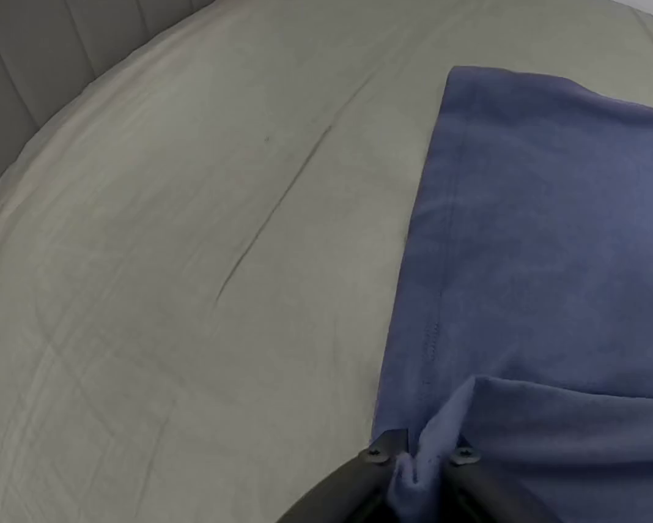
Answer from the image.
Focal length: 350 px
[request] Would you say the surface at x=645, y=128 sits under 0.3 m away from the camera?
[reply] Yes
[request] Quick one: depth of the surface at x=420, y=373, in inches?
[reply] Around 4.5 in
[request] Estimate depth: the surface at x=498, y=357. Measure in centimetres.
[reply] Around 11.1 cm
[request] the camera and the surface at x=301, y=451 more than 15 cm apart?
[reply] No
